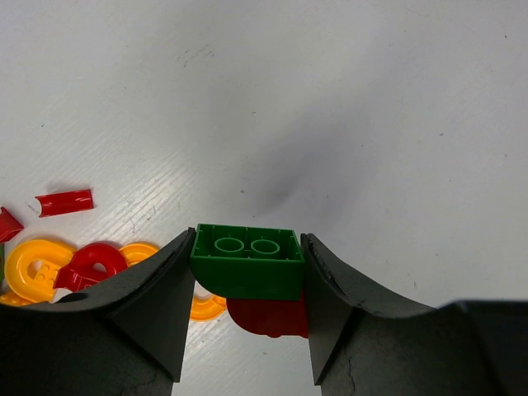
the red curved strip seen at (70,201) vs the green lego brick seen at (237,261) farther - The red curved strip
